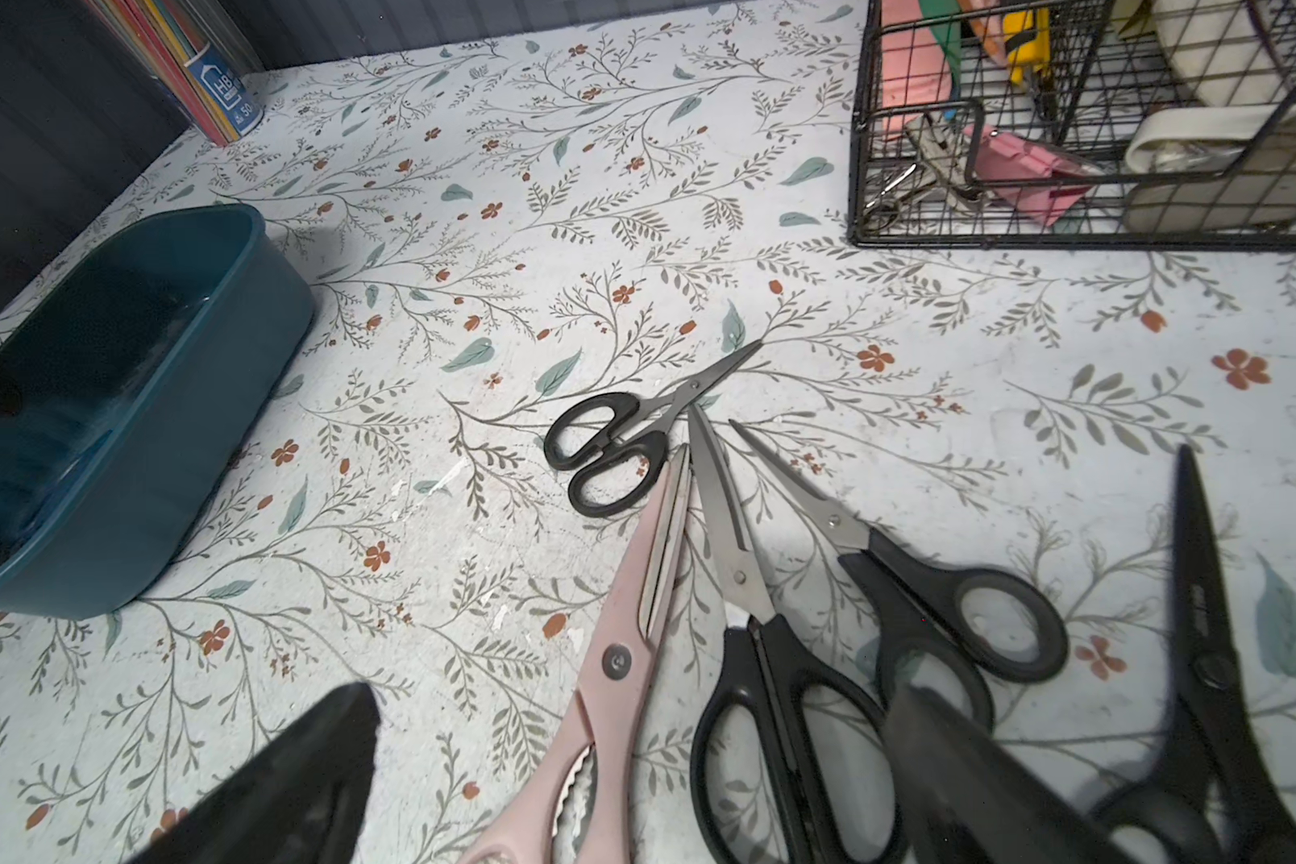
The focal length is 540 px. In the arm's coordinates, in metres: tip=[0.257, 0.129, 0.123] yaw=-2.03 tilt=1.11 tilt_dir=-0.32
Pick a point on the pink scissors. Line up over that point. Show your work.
Pink scissors: at (600, 725)
Going straight down, the gripper lands at: (728, 770)
Gap right in the picture ≈ -0.046 m
Gap up in the picture ≈ 0.013 m
Picture right, in the arm's axes = (cos(yaw), sin(yaw)) = (cos(-2.03), sin(-2.03)) = (-0.443, -0.896)
Picture up, in the arm's axes = (-sin(yaw), cos(yaw)) = (0.896, -0.443)
Move = gap right × picture right + gap up × picture up = -0.046 × (-0.443, -0.896) + 0.013 × (0.896, -0.443) = (0.032, 0.035) m
Target = tip + move = (0.257, 0.129) + (0.032, 0.035) = (0.289, 0.164) m
Distance to move = √(0.032² + 0.035²) = 0.047 m
Already lined up (within 0.02 m)? 0.047 ≥ 0.02, so no
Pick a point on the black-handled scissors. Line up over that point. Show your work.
Black-handled scissors: at (626, 406)
Going straight down, the gripper lands at: (728, 770)
Gap right in the picture ≈ -0.039 m
Gap up in the picture ≈ 0.146 m
Picture right, in the arm's axes = (cos(yaw), sin(yaw)) = (cos(-2.03), sin(-2.03)) = (-0.443, -0.896)
Picture up, in the arm's axes = (-sin(yaw), cos(yaw)) = (0.896, -0.443)
Move = gap right × picture right + gap up × picture up = -0.039 × (-0.443, -0.896) + 0.146 × (0.896, -0.443) = (0.148, -0.030) m
Target = tip + move = (0.257, 0.129) + (0.148, -0.030) = (0.405, 0.099) m
Distance to move = √(0.148² + (-0.030)²) = 0.151 m
Already lined up (within 0.02 m)? 0.151 ≥ 0.02, so no
